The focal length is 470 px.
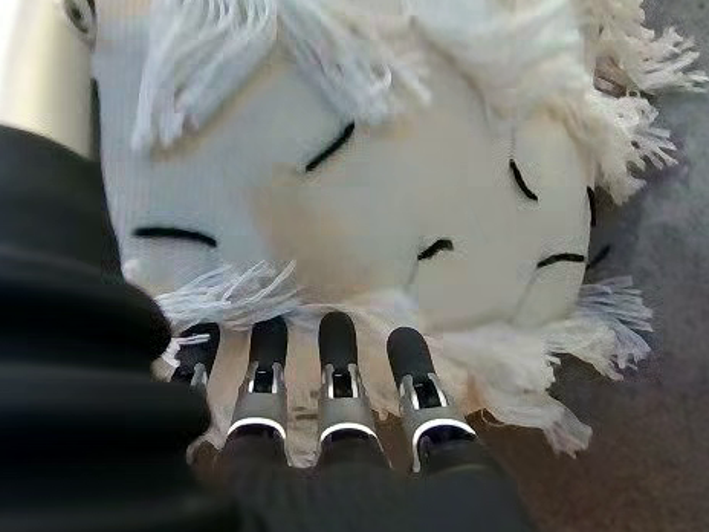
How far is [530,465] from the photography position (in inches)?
15.33

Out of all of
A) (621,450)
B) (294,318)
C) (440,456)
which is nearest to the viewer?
(440,456)

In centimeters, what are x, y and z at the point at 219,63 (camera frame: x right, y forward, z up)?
(-4.0, 13.2, 6.0)

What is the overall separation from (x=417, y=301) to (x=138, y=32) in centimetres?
13.9

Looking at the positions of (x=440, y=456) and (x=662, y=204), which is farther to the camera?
(x=662, y=204)

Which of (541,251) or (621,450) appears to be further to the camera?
(621,450)

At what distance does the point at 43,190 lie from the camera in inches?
1.72

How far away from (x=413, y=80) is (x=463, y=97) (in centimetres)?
2.6

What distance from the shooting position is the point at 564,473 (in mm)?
376

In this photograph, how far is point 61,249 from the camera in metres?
0.043

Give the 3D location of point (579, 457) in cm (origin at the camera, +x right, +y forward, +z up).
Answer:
(15.3, 37.0, -13.2)

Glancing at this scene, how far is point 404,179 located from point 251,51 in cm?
7.1

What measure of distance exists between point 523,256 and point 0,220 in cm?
22.3

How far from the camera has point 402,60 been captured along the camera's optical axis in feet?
0.537

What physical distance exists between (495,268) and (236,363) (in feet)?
0.404

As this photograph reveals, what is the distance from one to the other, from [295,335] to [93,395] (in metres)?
0.127

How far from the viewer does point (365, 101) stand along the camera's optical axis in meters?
0.158

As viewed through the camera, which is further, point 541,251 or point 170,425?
point 541,251

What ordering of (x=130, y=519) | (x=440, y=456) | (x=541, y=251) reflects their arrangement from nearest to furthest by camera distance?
(x=130, y=519)
(x=440, y=456)
(x=541, y=251)

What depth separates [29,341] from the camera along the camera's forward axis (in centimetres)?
4.1

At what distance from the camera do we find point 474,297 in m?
0.218

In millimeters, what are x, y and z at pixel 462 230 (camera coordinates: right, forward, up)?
(43, 200, 15)

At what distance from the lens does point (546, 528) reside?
38.5 cm
